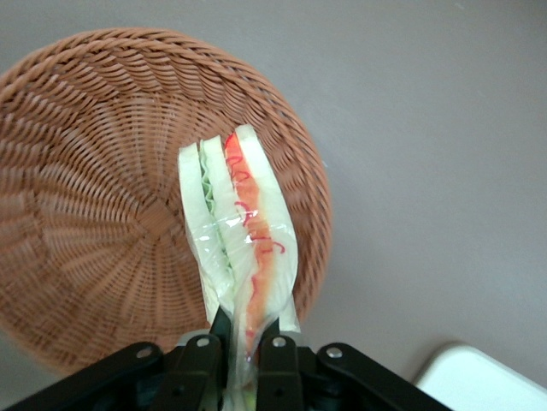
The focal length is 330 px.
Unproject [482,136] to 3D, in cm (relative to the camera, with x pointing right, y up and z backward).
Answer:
(19.8, 7.0, -31.6)

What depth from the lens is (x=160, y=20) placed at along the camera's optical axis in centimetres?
28.5

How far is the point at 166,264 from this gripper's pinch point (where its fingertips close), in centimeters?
16.8

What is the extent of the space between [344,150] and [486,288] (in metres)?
0.210

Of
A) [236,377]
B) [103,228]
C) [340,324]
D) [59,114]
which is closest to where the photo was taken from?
[236,377]

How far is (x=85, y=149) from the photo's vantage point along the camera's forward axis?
0.936ft

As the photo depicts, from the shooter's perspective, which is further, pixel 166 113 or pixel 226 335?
pixel 166 113

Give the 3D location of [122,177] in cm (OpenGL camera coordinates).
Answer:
(-13.5, 2.8, -29.1)

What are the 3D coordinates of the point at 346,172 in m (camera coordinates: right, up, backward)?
(0.067, 0.036, -0.315)

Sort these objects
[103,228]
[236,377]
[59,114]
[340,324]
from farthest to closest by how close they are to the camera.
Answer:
[340,324] → [103,228] → [59,114] → [236,377]

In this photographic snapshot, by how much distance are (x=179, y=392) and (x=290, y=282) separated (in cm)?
6.6

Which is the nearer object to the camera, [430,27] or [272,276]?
[272,276]

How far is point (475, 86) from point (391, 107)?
8.2 centimetres

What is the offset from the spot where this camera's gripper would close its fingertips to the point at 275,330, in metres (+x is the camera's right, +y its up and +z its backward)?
(0.012, 0.005, 0.034)

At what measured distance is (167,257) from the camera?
0.305 meters

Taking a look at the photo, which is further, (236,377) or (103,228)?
(103,228)

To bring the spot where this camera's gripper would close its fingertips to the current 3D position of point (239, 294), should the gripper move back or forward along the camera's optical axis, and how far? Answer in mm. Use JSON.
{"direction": "back", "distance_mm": 26}

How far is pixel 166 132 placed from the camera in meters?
0.287

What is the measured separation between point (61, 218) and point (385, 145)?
30.3 cm

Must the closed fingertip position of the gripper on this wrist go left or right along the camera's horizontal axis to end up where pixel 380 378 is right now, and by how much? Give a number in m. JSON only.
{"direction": "right", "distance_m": 0.043}

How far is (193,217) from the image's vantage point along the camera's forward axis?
0.511ft

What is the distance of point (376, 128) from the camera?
1.016 ft

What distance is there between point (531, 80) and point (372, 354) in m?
0.308

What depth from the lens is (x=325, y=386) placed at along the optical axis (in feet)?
0.344

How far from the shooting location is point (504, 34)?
302mm

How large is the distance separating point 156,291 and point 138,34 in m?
0.215

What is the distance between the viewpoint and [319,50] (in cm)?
29.5
